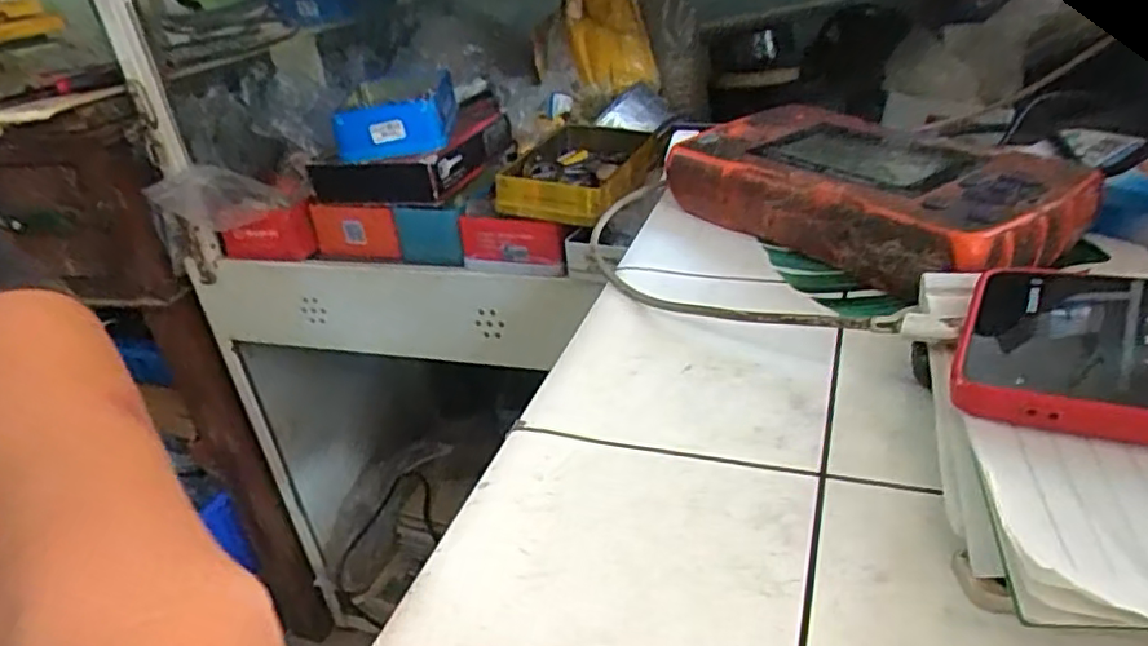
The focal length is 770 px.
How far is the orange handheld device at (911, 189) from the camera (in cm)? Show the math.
Edges: (667, 158), (1076, 243)
True span: about 19.7 cm
Span in the image = sqrt((1076 - 667)^2 + (243 - 158)^2) = 418 px
Depth = focal length * true span / span in the image = 770 * 19.7 / 418 = 36.3 cm
